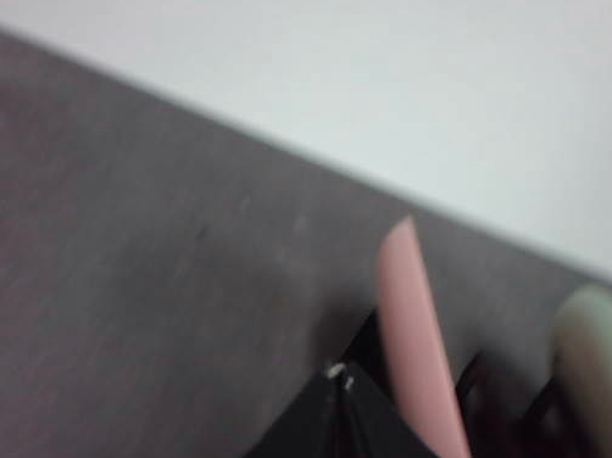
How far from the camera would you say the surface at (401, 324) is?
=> around 27.8 centimeters
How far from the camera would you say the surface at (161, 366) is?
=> around 37.9 centimeters
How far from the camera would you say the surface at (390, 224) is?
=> around 70.5 centimeters
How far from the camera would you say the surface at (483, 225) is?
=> around 80.1 centimeters
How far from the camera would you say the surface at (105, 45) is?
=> around 70.9 centimeters
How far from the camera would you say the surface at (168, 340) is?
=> around 40.0 centimeters
